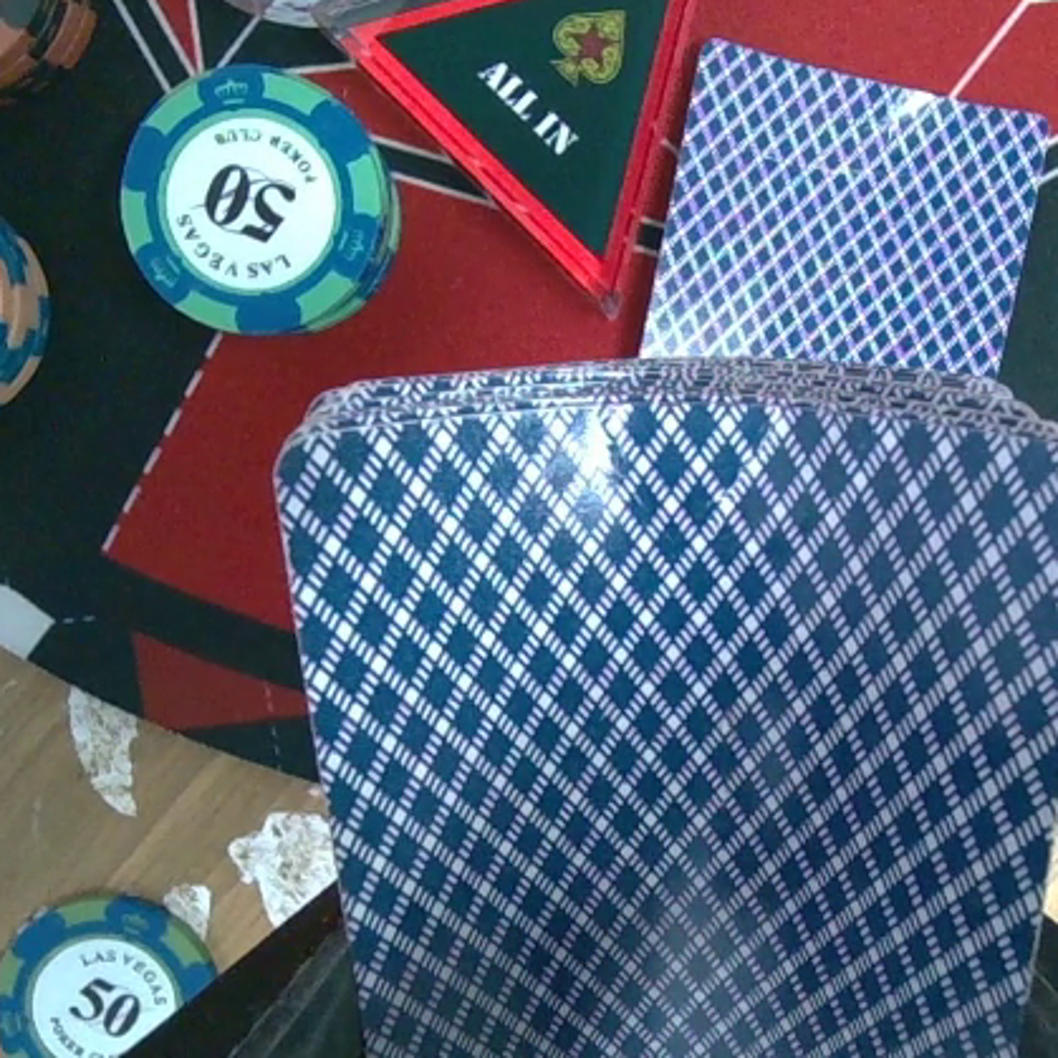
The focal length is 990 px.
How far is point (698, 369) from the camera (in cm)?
7.0
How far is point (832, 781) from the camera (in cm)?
6.7
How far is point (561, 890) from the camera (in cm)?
7.1
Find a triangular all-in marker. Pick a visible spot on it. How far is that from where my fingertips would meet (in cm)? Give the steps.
Where the fingertips would meet: at (668, 928), depth ≈ 9.5 cm
Triangular all-in marker: at (544, 64), depth ≈ 16.5 cm
Forward = object depth - fingertip depth = 16.5 - 9.5 = 7.0 cm
Right of the fingertips ≈ -2.0 cm
Down from the fingertips ≈ -11.9 cm
Total distance = √(forward² + right² + down²) = √(7.0² + (-2.0)² + (-11.9)²) = 14.0 cm
